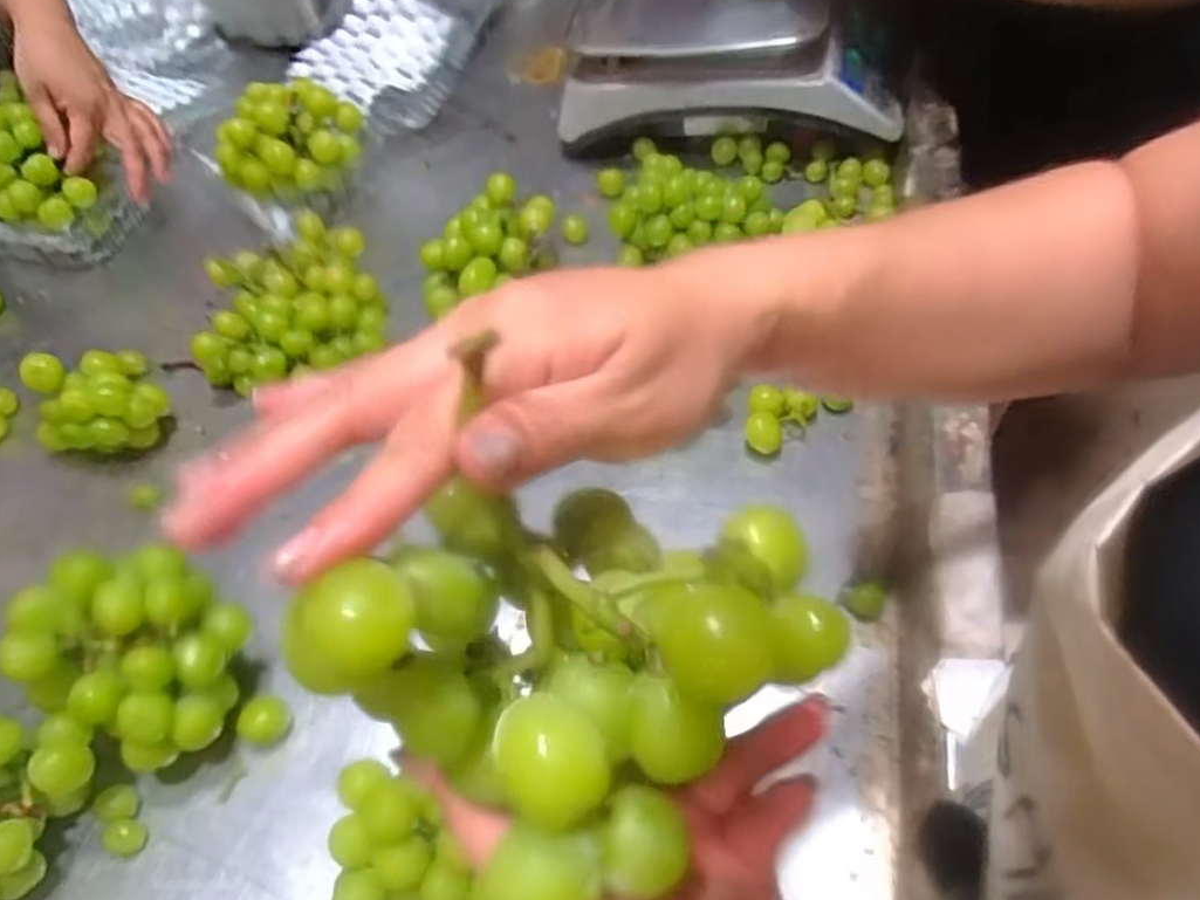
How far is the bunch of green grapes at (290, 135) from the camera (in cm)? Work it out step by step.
Opposite edges: (216, 140), (363, 140)
Real span ≈ 14.4 cm
Span in the image = 363 − 216 = 147 px
Focal length ≈ 790 px
Depth = focal length × real span ÷ span in the image = 790 × 14.4 ÷ 147 = 77.4 cm
